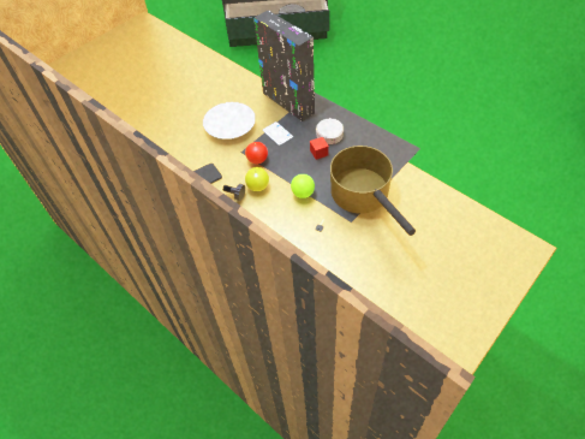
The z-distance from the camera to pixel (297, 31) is 1.47 meters.
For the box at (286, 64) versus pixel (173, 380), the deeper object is pixel (173, 380).
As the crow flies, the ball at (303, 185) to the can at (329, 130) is 0.25 meters.
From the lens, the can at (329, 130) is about 1.59 meters away.
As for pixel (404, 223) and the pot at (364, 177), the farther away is the pot at (364, 177).
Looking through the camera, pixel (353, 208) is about 1.43 meters away.
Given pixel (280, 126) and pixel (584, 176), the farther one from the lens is pixel (584, 176).
